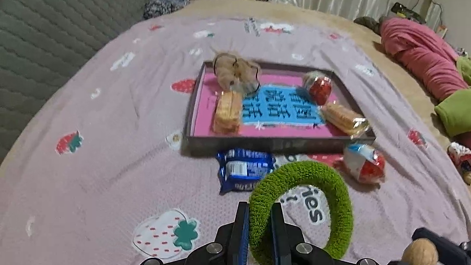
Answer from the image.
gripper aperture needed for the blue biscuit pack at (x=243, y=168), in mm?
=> ~71 mm
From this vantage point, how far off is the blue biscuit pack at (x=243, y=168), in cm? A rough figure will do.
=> ~25 cm
